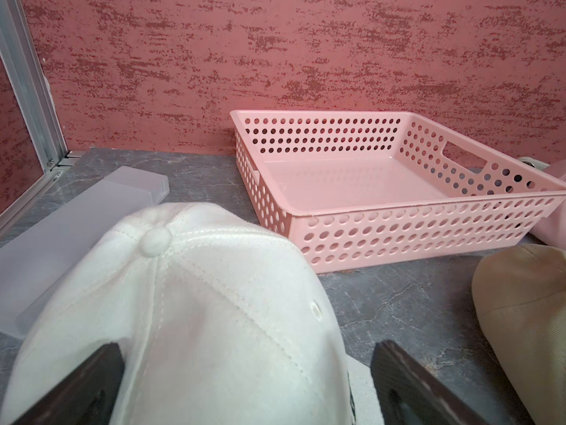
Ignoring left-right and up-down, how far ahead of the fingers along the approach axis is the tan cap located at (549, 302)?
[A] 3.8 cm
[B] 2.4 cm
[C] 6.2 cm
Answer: C
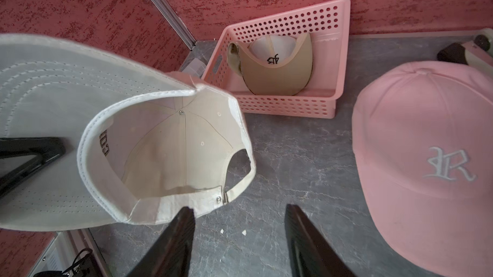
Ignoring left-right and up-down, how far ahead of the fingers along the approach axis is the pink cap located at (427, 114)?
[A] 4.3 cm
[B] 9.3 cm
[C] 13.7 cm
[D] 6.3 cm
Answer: C
